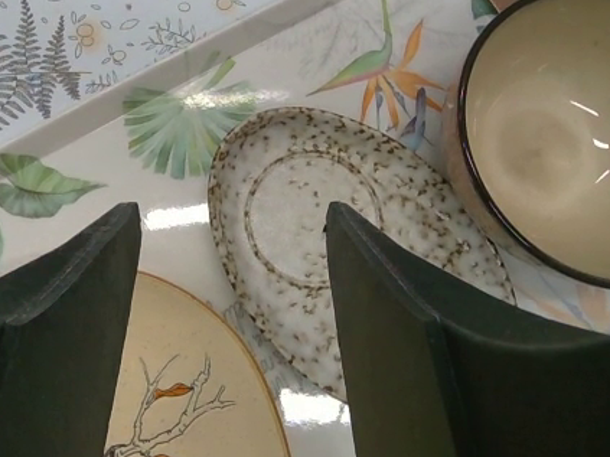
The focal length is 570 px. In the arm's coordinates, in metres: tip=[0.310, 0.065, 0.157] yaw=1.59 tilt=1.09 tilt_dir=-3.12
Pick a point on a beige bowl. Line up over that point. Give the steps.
Beige bowl: at (571, 110)
Going straight down, the gripper lands at: (235, 242)
Offset right in the image ≈ 0.167 m
Offset up in the image ≈ 0.064 m
Image right, in the arm's axes = (cos(yaw), sin(yaw)) = (cos(1.59), sin(1.59)) = (-0.019, 1.000)
Image up, in the arm's axes = (-sin(yaw), cos(yaw)) = (-1.000, -0.019)
Move = offset right × image right + offset up × image up = 0.167 × (-0.019, 1.000) + 0.064 × (-1.000, -0.019) = (-0.067, 0.166) m
New position = tip + move = (0.310, 0.065) + (-0.067, 0.166) = (0.243, 0.231) m
Length of the move = √((-0.067)² + 0.166²) = 0.179 m
Lined up already (within 0.02 m)? 0.179 ≥ 0.02, so no
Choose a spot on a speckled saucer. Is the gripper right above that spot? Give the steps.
Speckled saucer: at (292, 160)
Going straight down, the gripper lands at: (235, 242)
Offset right in the image ≈ 0.028 m
Offset up in the image ≈ 0.040 m
Image right, in the arm's axes = (cos(yaw), sin(yaw)) = (cos(1.59), sin(1.59)) = (-0.019, 1.000)
Image up, in the arm's axes = (-sin(yaw), cos(yaw)) = (-1.000, -0.019)
Move = offset right × image right + offset up × image up = 0.028 × (-0.019, 1.000) + 0.040 × (-1.000, -0.019) = (-0.041, 0.027) m
New position = tip + move = (0.310, 0.065) + (-0.041, 0.027) = (0.269, 0.092) m
Length of the move = √((-0.041)² + 0.027²) = 0.049 m
Lined up (within 0.02 m)? 0.049 ≥ 0.02, so no
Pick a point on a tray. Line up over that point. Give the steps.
Tray: at (139, 144)
Going straight down, the gripper lands at: (235, 242)
Offset right in the image ≈ -0.050 m
Offset up in the image ≈ 0.050 m
Image right, in the arm's axes = (cos(yaw), sin(yaw)) = (cos(1.59), sin(1.59)) = (-0.019, 1.000)
Image up, in the arm's axes = (-sin(yaw), cos(yaw)) = (-1.000, -0.019)
Move = offset right × image right + offset up × image up = -0.050 × (-0.019, 1.000) + 0.050 × (-1.000, -0.019) = (-0.049, -0.051) m
New position = tip + move = (0.310, 0.065) + (-0.049, -0.051) = (0.261, 0.014) m
Length of the move = √((-0.049)² + (-0.051)²) = 0.071 m
Lined up already (within 0.02 m)? 0.071 ≥ 0.02, so no
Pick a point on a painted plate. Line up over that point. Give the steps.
Painted plate: at (196, 418)
Going straight down, the gripper lands at: (235, 242)
Offset right in the image ≈ -0.018 m
Offset up in the image ≈ -0.080 m
Image right, in the arm's axes = (cos(yaw), sin(yaw)) = (cos(1.59), sin(1.59)) = (-0.019, 1.000)
Image up, in the arm's axes = (-sin(yaw), cos(yaw)) = (-1.000, -0.019)
Move = offset right × image right + offset up × image up = -0.018 × (-0.019, 1.000) + (-0.080) × (-1.000, -0.019) = (0.080, -0.016) m
New position = tip + move = (0.310, 0.065) + (0.080, -0.016) = (0.390, 0.049) m
Length of the move = √(0.080² + (-0.016)²) = 0.082 m
Lined up already (within 0.02 m)? 0.082 ≥ 0.02, so no
